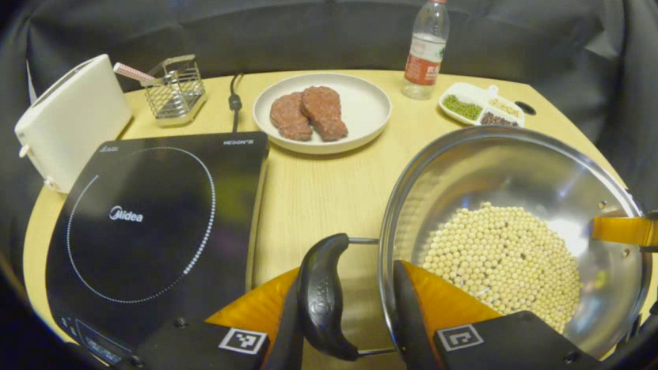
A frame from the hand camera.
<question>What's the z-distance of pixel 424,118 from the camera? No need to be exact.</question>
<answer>roughly 40 cm</answer>
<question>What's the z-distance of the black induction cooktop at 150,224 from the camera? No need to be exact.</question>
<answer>roughly 20 cm</answer>
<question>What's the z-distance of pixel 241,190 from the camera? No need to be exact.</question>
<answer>roughly 23 cm</answer>
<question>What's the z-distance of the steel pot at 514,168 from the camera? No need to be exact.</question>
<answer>roughly 22 cm</answer>
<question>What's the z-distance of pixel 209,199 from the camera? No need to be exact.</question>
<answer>roughly 22 cm</answer>
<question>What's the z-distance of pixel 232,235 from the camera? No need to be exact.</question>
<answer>roughly 20 cm</answer>
